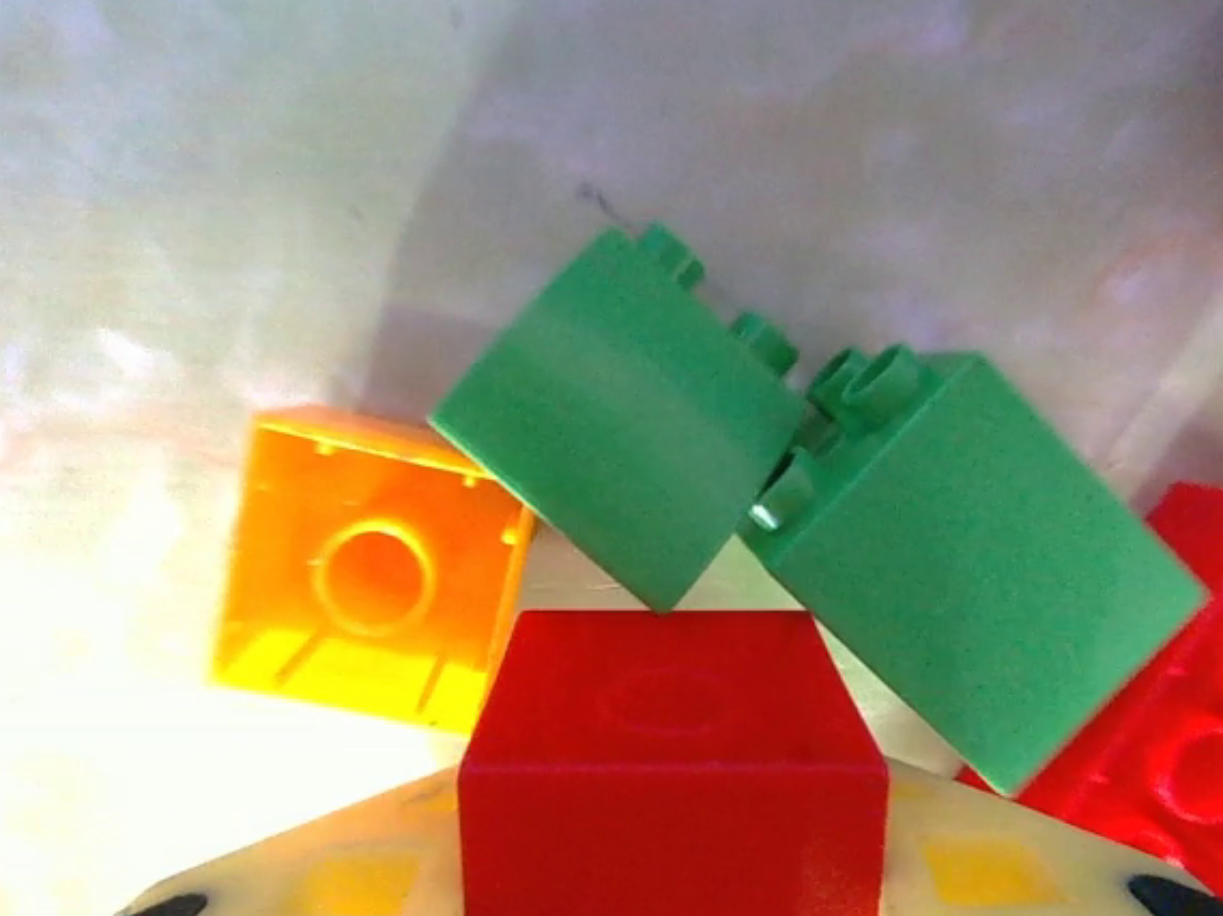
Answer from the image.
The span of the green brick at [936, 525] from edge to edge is 3.1 centimeters.
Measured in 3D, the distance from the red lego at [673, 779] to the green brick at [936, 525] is 4.4 centimeters.
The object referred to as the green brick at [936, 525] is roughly 4.7 centimeters long.
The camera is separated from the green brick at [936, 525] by 8.7 centimeters.
